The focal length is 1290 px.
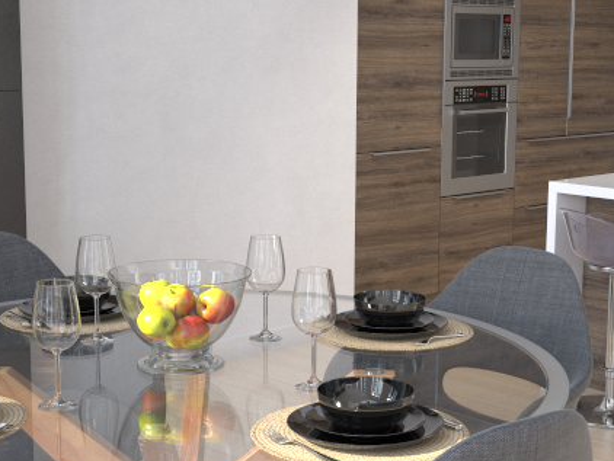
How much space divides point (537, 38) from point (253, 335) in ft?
14.4

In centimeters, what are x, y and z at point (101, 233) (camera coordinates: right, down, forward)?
(-79, 1, 502)

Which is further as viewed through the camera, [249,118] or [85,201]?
[249,118]

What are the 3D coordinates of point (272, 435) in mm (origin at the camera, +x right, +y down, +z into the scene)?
(-55, 334, 2104)

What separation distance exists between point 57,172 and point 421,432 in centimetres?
303

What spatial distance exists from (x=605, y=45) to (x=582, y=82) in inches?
11.4

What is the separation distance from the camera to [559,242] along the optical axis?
16.4 feet

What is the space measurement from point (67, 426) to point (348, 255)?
386 centimetres

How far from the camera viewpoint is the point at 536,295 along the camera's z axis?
3124 millimetres

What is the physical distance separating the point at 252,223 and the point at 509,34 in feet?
6.30

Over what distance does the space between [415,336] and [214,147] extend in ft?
9.05

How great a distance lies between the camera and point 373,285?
6.11m

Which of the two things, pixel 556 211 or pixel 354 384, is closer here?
pixel 354 384

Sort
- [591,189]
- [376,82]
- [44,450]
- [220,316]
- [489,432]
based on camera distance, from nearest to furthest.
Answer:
1. [489,432]
2. [44,450]
3. [220,316]
4. [591,189]
5. [376,82]

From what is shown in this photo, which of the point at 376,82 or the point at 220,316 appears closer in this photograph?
the point at 220,316

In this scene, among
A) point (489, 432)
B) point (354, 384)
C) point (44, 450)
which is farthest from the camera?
point (354, 384)

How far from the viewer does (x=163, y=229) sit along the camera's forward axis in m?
5.22

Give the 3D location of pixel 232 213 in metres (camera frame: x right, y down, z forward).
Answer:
(-0.31, -0.07, 5.46)

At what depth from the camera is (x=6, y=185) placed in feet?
14.3

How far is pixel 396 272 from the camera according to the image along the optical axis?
6209mm

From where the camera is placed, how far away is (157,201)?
5.18 metres

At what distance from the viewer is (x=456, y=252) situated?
650cm

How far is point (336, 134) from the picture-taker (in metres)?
5.82
